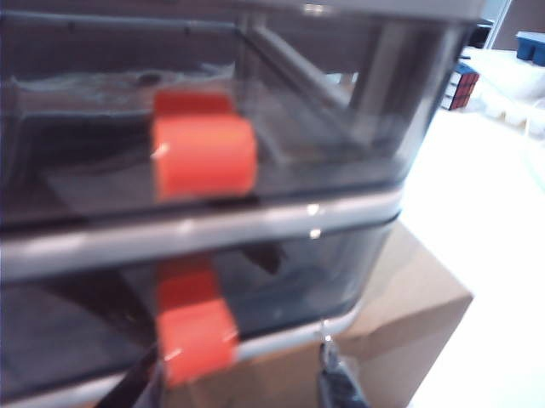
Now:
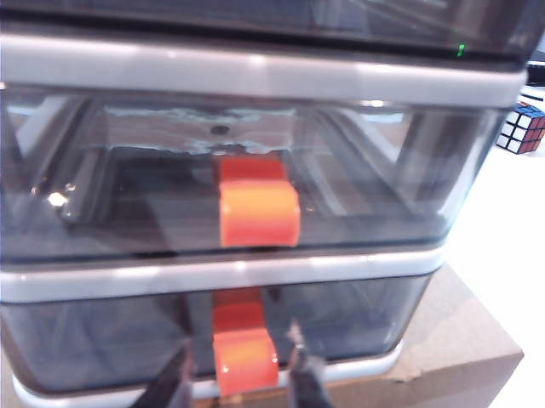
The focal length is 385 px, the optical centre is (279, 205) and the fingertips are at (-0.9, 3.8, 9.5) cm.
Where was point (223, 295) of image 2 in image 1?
[167, 268]
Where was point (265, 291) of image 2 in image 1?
[213, 258]
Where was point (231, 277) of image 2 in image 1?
[173, 240]
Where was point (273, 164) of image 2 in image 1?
[217, 96]
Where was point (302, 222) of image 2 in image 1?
[257, 163]
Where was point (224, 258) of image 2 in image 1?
[163, 219]
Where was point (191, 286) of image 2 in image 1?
[126, 257]
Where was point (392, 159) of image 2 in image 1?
[344, 100]
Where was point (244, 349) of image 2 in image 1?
[197, 327]
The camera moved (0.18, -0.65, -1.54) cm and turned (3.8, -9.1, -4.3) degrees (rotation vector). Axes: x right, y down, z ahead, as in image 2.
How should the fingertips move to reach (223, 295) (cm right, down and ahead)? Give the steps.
Same point in image 1: (167, 268)
Lens distortion: small
With the camera's turn undone = (167, 268) rotated by (-3.8, 9.1, 4.3) degrees = (225, 286)
Disparity in y = 286 - 295 = -9 px, too small to triangulate
Depth by eye ≈ 11.1 cm
Right of the camera = (x - centre x) · depth / focal length = (223 - 279) · 11.1 / 385 = -1.6 cm
Down from the camera = (y - centre y) · depth / focal length = (295 - 205) · 11.1 / 385 = 2.6 cm
Offset = (right, down, depth) - fingertips = (-1.6, 2.6, 11.1) - (-0.9, 3.8, 9.5) = (-0.7, -1.2, 1.6) cm
Between the fingers? no
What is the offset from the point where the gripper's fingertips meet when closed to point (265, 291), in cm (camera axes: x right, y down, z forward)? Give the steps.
Same point in image 1: (213, 258)
Lens distortion: small
With the camera's turn undone = (213, 258) rotated by (-3.8, 9.1, 4.3) degrees = (270, 280)
Disparity in y = 280 - 291 = -11 px
Pixels from centre = 280 - 205 = 75 px
Depth = (focal length · move down - pixels from centre · move ahead) / disparity = (385 · (-0.65) - 75 · (-1.54)) / (-11) = (-250.25 - (-115.5)) / (-11) = -134.75 / (-11) = 12.2 cm
Right of the camera = (x - centre x) · depth / focal length = (265 - 279) · 12.2 / 385 = -0.4 cm
Down from the camera = (y - centre y) · depth / focal length = (291 - 205) · 12.2 / 385 = 2.7 cm
Offset = (right, down, depth) - fingertips = (-0.4, 2.7, 12.2) - (-0.9, 3.8, 9.5) = (0.5, -1.1, 2.7) cm
Between the fingers? no
